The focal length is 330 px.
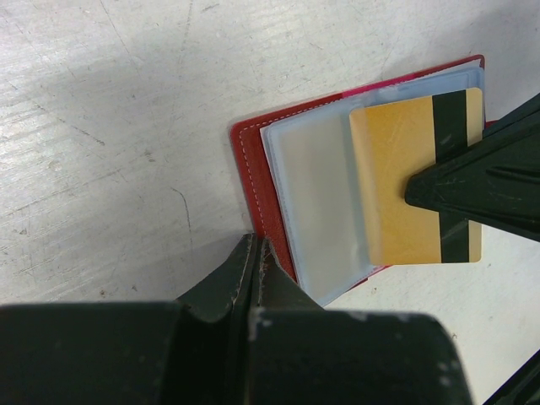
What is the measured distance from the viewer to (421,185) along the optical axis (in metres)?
0.149

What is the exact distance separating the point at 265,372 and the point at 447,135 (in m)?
0.147

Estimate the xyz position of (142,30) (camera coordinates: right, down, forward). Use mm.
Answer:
(-44, -61, 114)

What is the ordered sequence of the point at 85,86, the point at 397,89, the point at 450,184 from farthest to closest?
the point at 397,89 > the point at 450,184 > the point at 85,86

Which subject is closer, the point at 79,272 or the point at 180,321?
the point at 180,321

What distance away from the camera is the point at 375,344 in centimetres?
3.2

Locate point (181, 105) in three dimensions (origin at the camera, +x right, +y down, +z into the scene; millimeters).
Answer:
(-33, -38, 126)

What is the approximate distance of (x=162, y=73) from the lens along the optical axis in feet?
0.394

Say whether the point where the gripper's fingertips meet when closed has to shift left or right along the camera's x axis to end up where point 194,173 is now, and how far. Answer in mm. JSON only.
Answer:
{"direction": "left", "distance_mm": 25}

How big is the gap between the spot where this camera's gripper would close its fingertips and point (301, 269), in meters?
0.030

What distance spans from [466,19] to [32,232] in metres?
0.231

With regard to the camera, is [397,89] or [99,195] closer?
[99,195]

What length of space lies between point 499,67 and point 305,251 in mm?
169

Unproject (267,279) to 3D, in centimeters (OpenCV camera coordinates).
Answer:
(0.0, 2.1, 9.4)

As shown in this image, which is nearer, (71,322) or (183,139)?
(71,322)

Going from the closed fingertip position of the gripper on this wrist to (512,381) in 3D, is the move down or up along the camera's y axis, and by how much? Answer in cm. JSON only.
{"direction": "down", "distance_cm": 15.2}

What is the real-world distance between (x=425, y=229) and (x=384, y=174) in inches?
1.36

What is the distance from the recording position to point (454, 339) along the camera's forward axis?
9.89 inches

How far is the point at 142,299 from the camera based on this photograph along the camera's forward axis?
136mm

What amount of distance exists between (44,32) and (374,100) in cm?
13.6

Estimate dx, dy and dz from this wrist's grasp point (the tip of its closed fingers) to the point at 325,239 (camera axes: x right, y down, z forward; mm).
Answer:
(34, -1, 17)

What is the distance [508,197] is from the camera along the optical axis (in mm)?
136

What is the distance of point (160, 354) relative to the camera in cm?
3.2

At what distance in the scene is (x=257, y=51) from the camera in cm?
13.4

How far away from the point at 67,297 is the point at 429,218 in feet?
0.524

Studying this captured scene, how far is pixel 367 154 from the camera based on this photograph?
158 mm

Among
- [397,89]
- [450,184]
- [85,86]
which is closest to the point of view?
[85,86]
